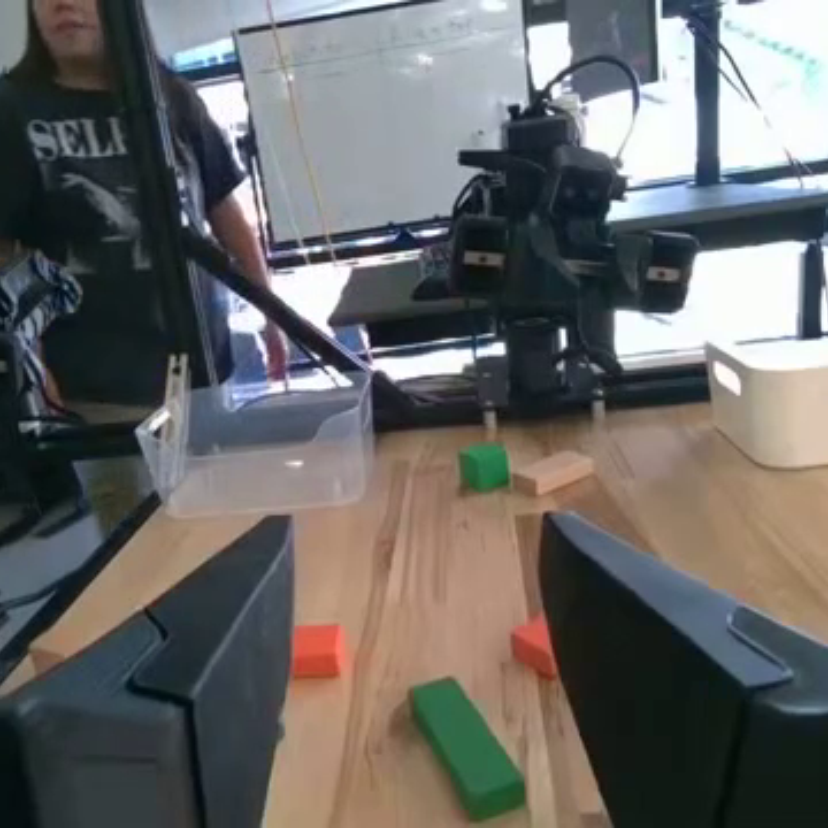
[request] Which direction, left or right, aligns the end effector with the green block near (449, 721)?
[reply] Should be right.
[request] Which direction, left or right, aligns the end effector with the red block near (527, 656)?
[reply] Should be right.
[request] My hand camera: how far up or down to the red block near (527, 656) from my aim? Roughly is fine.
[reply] Just 20 centimeters down.
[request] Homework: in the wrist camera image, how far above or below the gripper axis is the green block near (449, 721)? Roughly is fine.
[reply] Just 20 centimeters down.
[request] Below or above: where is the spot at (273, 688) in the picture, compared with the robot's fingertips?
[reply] The spot at (273, 688) appears below the robot's fingertips in the picture.
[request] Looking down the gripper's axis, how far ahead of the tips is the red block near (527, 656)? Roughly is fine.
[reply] 23 centimeters along the approach axis.
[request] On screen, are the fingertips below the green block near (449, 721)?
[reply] No.
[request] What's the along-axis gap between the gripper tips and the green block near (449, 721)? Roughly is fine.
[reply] The green block near (449, 721) is 18 centimeters ahead.
